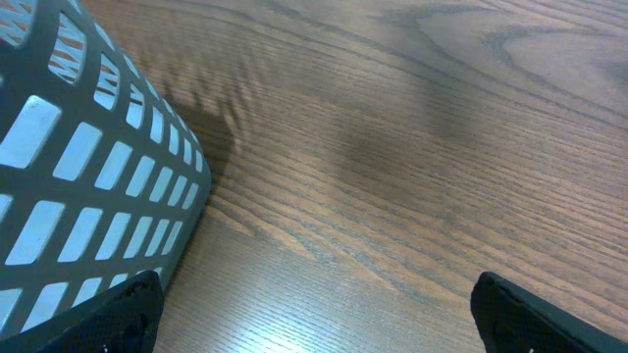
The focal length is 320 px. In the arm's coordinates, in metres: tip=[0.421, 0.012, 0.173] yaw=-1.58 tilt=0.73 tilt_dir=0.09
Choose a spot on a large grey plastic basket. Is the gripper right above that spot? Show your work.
Large grey plastic basket: pixel (105, 182)
Going straight down, the gripper lands at: (332, 274)
Gap right in the picture: about -0.104 m
Gap up in the picture: about 0.044 m
Picture right, in the arm's axes = (cos(yaw), sin(yaw)) = (cos(-1.58), sin(-1.58)) = (-0.009, -1.000)
Picture up, in the arm's axes = (-sin(yaw), cos(yaw)) = (1.000, -0.009)
Move = gap right * picture right + gap up * picture up = -0.104 * (-0.009, -1.000) + 0.044 * (1.000, -0.009) = (0.045, 0.104) m
Goal = tip + move = (0.421, 0.012) + (0.045, 0.104) = (0.466, 0.116) m
Length of the move = sqrt(0.045^2 + 0.104^2) = 0.113 m
Lined up (within 0.02 m)? 0.113 >= 0.02, so no
